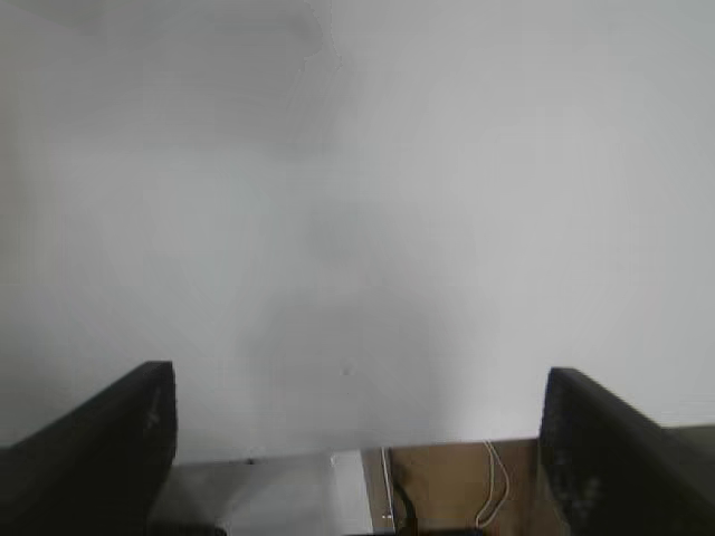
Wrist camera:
Could you check if the point at [536, 296] is closer to the camera than 70 centimeters?
[A] No
[B] Yes
B
Could you check if the point at [423, 439] is closer to the camera than 62 centimeters?
[A] Yes
[B] No
A
Could you check if the point at [581, 309] is closer to the camera than 10 centimeters?
[A] Yes
[B] No
B
Could you check if the point at [588, 84] is closer to the camera than 20 centimeters?
[A] No
[B] Yes
A
